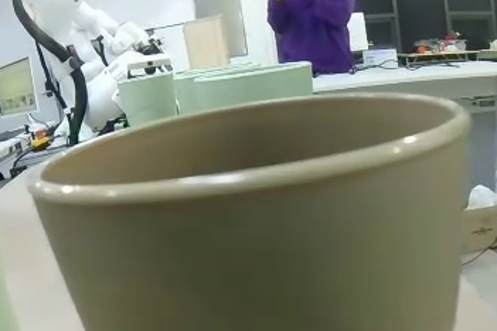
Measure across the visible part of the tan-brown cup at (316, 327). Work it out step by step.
Real size ≈ 6.1 cm
Endpoints: (84, 323), (451, 330)
Size in the image = sqrt((451 - 84)^2 + (330 - 323)^2) = 367 px
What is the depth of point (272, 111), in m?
0.121
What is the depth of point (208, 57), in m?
2.525
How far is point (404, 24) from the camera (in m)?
5.740
